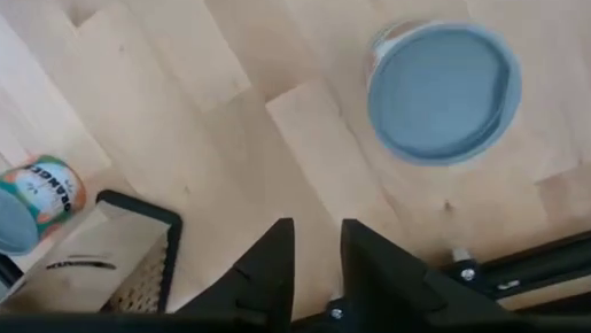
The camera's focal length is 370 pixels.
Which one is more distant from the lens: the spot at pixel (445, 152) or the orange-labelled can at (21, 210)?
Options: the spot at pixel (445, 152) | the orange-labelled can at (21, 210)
the orange-labelled can at (21, 210)
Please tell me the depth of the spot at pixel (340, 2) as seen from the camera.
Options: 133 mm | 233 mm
233 mm
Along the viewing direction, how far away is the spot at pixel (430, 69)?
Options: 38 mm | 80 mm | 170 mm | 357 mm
170 mm
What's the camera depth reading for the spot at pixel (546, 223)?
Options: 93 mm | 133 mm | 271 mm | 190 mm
271 mm
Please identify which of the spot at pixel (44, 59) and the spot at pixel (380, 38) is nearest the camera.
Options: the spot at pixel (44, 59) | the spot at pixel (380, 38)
the spot at pixel (380, 38)
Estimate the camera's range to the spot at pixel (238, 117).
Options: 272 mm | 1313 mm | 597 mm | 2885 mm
272 mm
